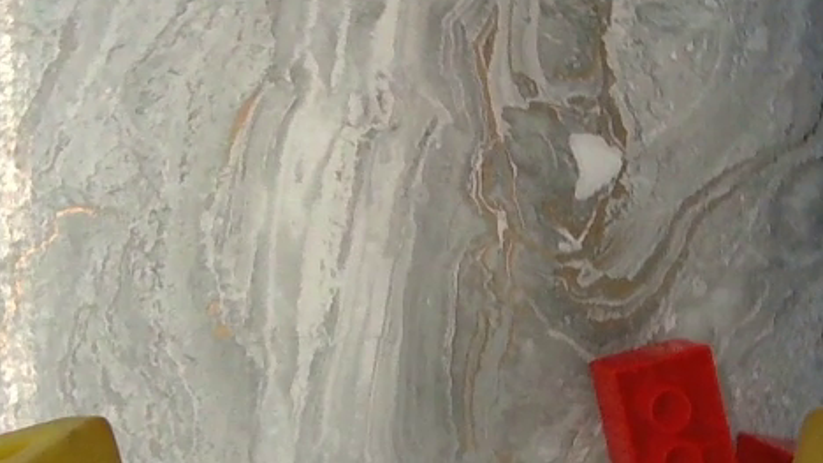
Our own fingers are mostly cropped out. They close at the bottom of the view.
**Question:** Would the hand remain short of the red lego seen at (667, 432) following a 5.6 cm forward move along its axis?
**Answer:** Yep.

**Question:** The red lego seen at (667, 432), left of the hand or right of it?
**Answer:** Right.

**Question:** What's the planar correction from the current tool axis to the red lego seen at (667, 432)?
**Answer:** Right by 6.2 cm, down by 7.8 cm.

